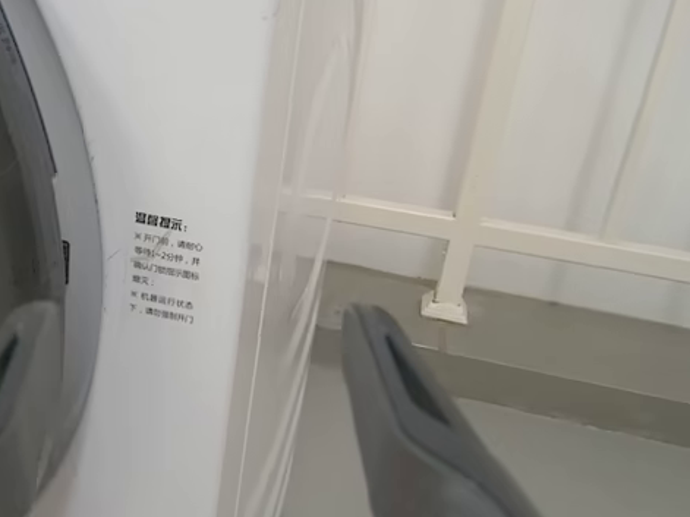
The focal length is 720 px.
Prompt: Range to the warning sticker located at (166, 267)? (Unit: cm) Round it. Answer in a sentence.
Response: Along the camera's viewing axis, the warning sticker located at (166, 267) is 29 cm out.

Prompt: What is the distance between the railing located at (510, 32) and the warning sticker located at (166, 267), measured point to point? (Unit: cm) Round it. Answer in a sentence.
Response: A string stretched from the railing located at (510, 32) to the warning sticker located at (166, 267) would measure 83 cm.

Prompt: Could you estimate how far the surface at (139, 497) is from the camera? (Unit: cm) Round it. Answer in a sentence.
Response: The camera is separated from the surface at (139, 497) by 34 cm.

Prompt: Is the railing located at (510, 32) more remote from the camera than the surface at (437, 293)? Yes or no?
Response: no

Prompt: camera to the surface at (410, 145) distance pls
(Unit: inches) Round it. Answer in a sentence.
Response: The surface at (410, 145) lies at roughly 46 in from the camera.

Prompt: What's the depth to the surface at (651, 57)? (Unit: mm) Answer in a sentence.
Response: The estimated depth of the surface at (651, 57) from the camera is 1124 mm.

